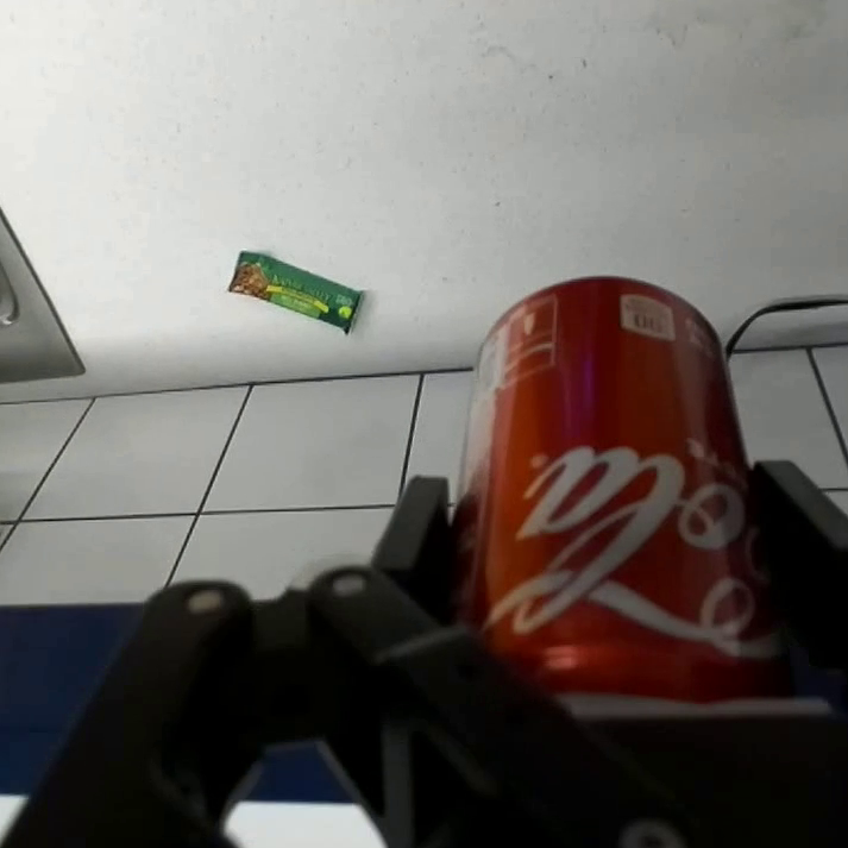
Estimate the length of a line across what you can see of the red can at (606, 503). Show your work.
True size ≈ 5.1 cm
Opposite edges: (459, 532), (748, 476)
Size in the image = √((748 − 459)² + (532 − 476)²) = 294 px
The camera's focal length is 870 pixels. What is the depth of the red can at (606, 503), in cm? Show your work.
Depth = focal length × true size / size in the image = 870 × 5.1 / 294 = 15.1 cm
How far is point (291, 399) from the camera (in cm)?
97.4
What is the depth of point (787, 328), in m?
0.88
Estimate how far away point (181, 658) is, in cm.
10.4
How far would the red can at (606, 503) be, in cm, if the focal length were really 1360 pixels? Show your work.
Depth = focal length × true size / size in the image = 1360 × 5.1 / 294 = 23.6 cm
